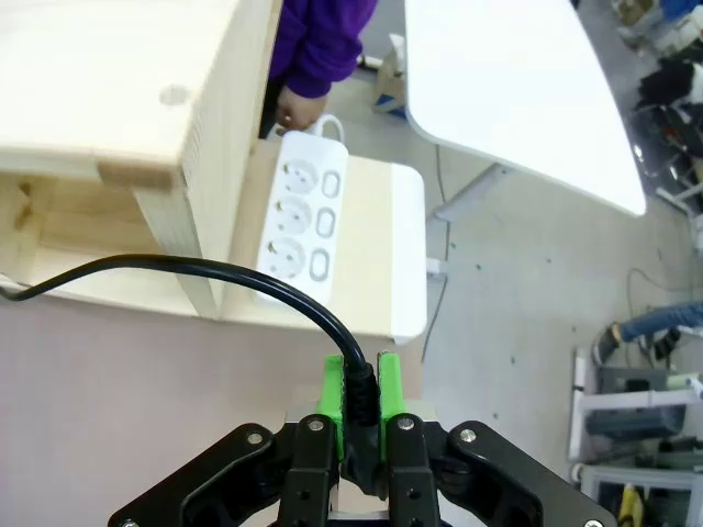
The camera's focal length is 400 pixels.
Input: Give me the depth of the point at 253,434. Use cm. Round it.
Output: 10
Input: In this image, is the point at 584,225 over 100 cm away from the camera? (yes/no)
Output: yes
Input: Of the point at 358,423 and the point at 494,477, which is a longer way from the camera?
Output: point at 358,423
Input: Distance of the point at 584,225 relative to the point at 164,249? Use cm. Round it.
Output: 224
